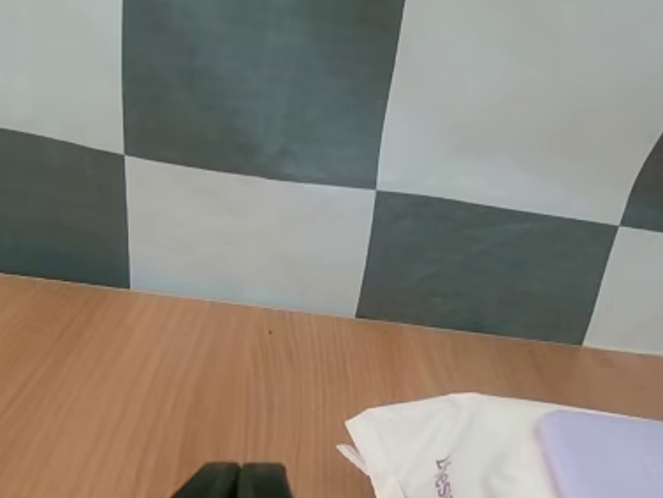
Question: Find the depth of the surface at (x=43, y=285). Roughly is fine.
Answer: approx. 17 in

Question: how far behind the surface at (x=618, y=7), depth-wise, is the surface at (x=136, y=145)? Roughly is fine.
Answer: approx. 2 in

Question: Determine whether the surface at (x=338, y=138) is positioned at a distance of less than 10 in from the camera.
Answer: no

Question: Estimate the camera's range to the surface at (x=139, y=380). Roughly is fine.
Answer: approx. 14 in

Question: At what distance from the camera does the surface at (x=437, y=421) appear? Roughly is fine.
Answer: approx. 11 in

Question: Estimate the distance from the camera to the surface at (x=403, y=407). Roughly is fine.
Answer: approx. 12 in

